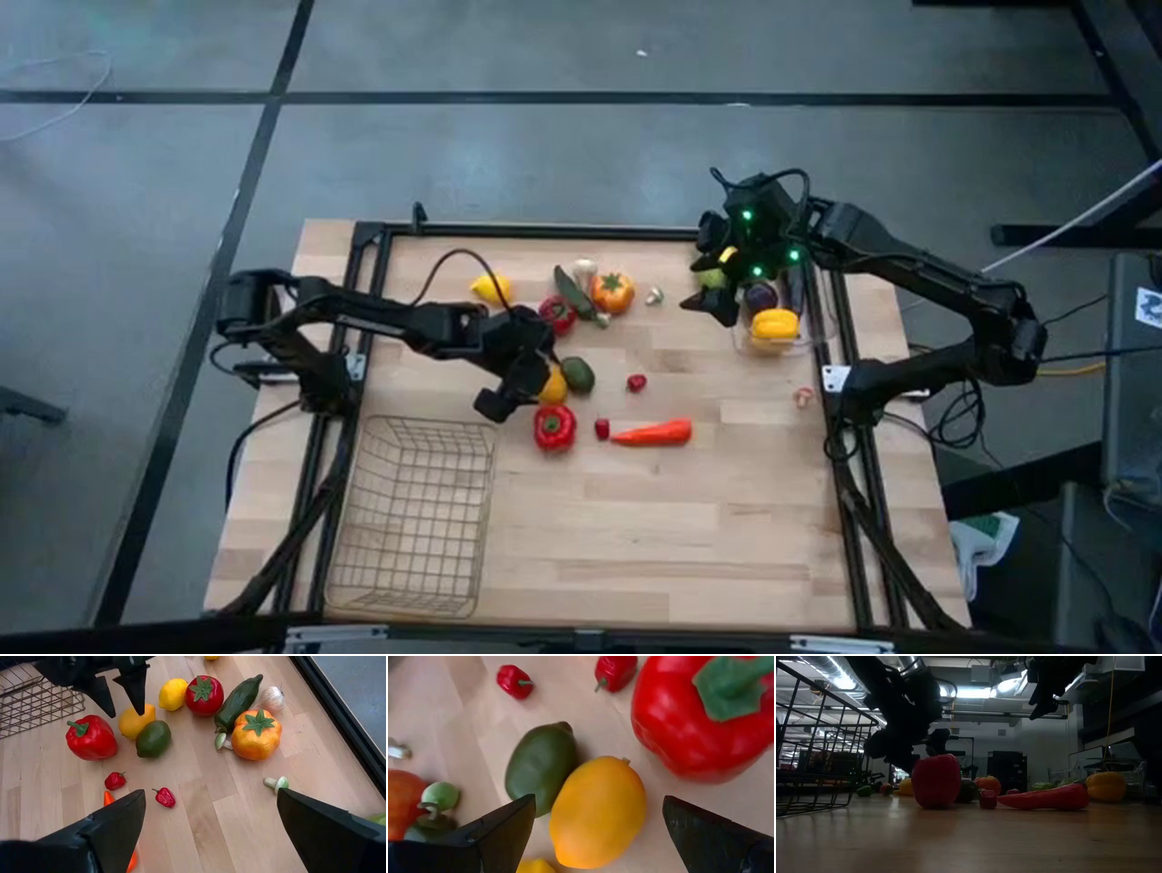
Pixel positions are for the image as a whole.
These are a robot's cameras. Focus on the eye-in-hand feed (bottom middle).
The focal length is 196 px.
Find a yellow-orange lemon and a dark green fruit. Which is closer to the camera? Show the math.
Yellow-orange lemon: at (598, 814), depth ~ 10.7 cm
Dark green fruit: at (540, 768), depth ~ 13.8 cm
Comparison: 10.7 < 13.8
Closer: yellow-orange lemon
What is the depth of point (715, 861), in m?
0.068
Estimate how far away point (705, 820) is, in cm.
7.2
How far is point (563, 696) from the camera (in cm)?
20.3
